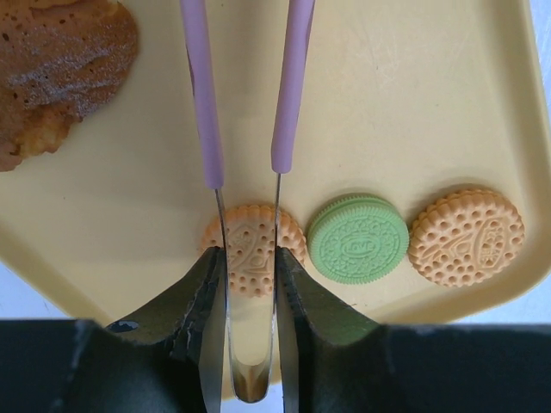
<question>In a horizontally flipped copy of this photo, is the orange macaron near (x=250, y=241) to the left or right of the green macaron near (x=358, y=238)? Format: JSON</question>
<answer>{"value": "right"}</answer>
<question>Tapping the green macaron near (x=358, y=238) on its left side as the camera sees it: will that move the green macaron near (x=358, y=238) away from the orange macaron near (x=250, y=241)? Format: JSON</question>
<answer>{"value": "yes"}</answer>
